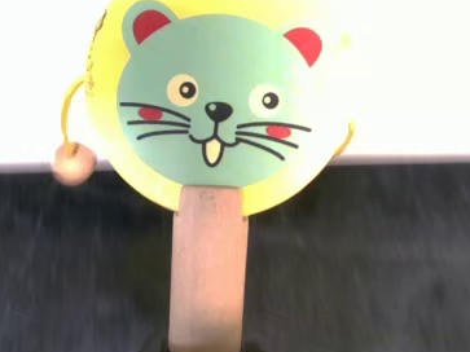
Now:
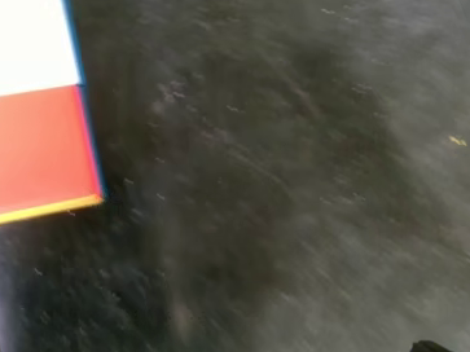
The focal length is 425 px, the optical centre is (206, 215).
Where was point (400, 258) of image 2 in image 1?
out of view
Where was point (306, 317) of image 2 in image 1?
out of view
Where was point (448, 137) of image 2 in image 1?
out of view
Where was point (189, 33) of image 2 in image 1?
out of view
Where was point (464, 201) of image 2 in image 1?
out of view
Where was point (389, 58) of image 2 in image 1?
out of view
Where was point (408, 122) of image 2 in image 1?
out of view
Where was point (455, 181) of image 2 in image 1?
out of view
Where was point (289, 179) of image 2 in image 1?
out of view
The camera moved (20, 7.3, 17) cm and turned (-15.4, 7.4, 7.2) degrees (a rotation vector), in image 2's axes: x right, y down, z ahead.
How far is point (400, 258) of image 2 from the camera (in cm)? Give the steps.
Same point in image 1: out of view, so can't triangulate
Depth by eye ≈ 17.3 cm
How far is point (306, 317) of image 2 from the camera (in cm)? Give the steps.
Same point in image 1: out of view, so can't triangulate
Depth by eye ≈ 16.4 cm
